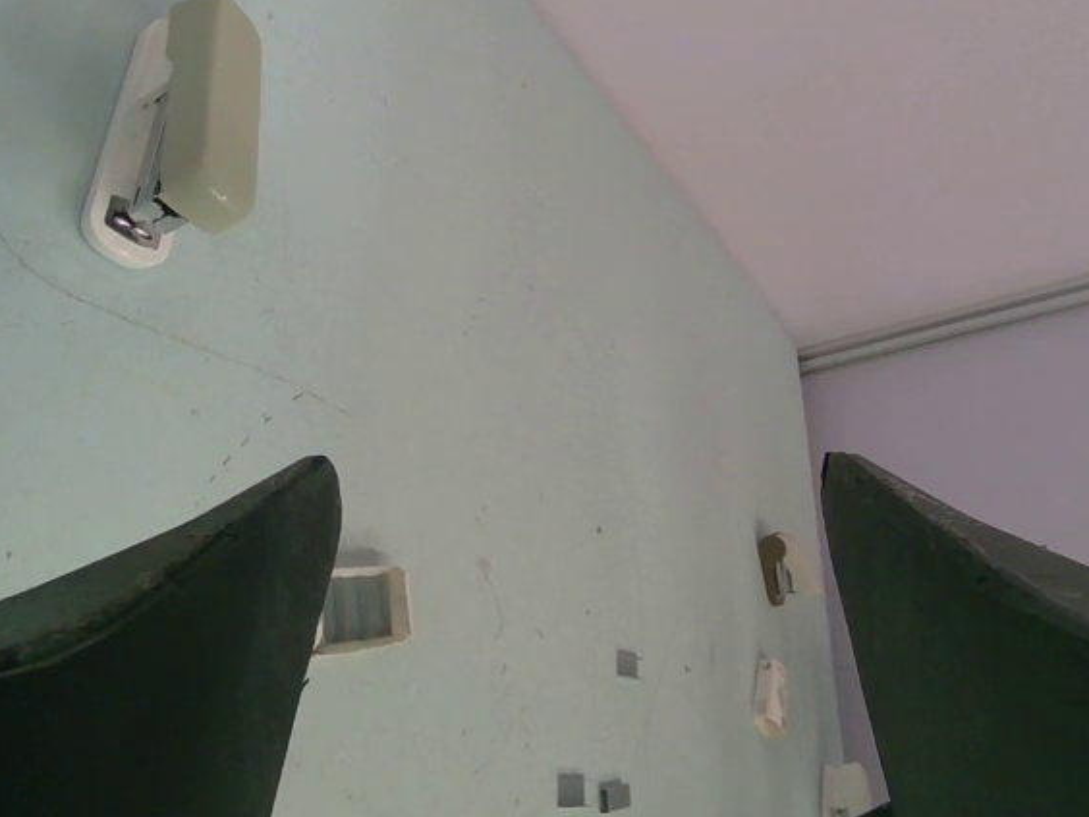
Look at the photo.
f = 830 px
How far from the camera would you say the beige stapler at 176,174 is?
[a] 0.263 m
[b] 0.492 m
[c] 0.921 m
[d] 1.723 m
a
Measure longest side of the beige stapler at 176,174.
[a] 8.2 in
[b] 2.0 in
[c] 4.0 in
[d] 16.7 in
c
